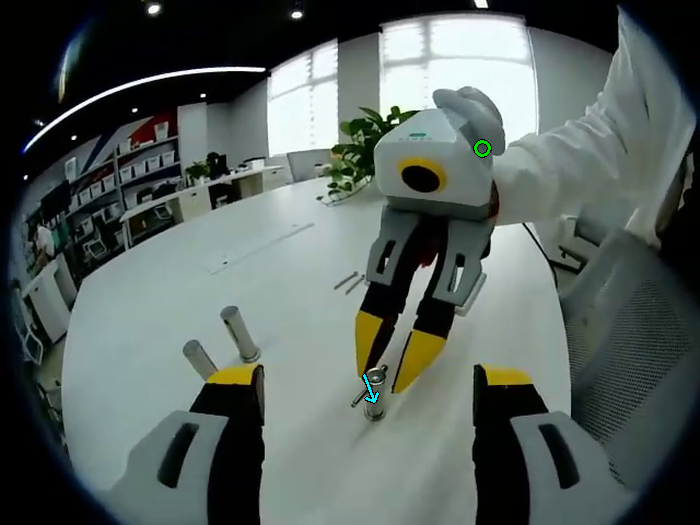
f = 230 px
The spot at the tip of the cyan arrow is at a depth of 15.4 cm.
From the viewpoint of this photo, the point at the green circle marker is 11.0 cm away.
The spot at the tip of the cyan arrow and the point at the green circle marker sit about 18.9 cm from each other.
